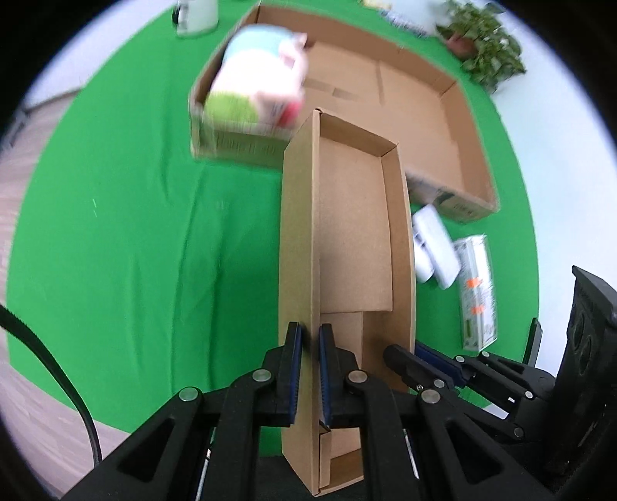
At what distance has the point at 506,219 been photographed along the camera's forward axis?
0.393m

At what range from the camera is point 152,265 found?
0.677 feet

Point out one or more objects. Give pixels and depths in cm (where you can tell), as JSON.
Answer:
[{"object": "potted plant", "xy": [486, 42]}, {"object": "long narrow cardboard box", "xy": [347, 239], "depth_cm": 15.9}, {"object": "large shallow cardboard tray", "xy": [424, 115], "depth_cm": 34.2}, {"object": "white mug", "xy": [194, 15]}, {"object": "pastel plush toy", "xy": [258, 77], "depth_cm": 16.6}]

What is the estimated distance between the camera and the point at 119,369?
177mm

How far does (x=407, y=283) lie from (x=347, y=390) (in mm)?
108

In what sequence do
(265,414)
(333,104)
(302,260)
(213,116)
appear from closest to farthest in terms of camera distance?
(265,414) < (302,260) < (213,116) < (333,104)

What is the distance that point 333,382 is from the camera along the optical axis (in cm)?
7.5

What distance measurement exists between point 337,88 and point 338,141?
21.8 centimetres

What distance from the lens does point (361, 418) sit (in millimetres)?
61

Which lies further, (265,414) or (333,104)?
(333,104)

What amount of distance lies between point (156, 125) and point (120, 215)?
123mm

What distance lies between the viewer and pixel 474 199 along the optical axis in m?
0.257

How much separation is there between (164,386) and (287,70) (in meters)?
0.344

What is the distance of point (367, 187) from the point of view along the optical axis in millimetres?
171

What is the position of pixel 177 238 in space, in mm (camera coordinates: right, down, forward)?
(-134, -22, 218)

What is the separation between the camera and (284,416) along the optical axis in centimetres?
6.1

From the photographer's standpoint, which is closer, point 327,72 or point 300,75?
point 300,75

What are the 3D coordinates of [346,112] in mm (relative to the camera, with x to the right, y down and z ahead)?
(55, -211, 292)
